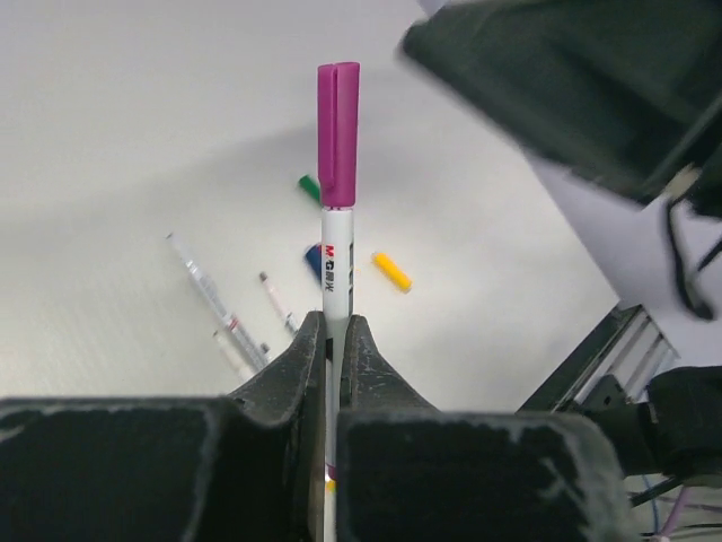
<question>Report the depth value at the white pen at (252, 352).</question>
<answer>Approximately 303mm.</answer>
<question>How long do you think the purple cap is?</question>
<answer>Approximately 38mm.</answer>
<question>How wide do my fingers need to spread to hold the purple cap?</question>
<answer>Approximately 11mm.</answer>
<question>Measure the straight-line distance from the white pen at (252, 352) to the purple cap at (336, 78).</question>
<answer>Approximately 225mm.</answer>
